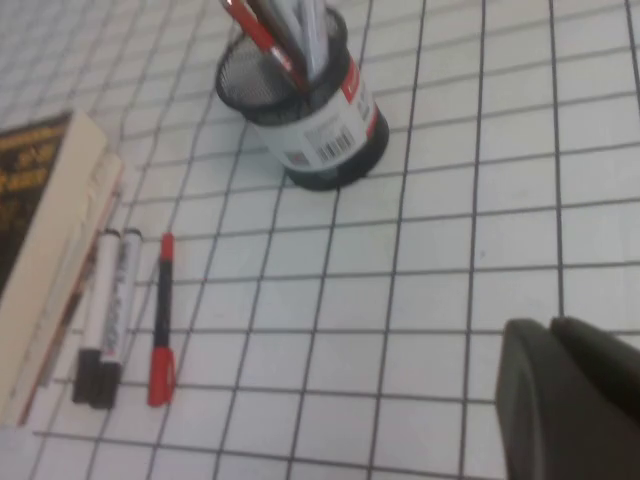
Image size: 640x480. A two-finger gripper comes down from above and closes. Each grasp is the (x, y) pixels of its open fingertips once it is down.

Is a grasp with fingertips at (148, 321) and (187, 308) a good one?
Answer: Yes

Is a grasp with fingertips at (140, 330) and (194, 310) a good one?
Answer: Yes

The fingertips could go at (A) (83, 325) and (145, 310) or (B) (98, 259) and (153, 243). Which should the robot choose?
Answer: A

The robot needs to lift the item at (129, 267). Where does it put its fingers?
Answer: [[69, 347], [152, 323]]

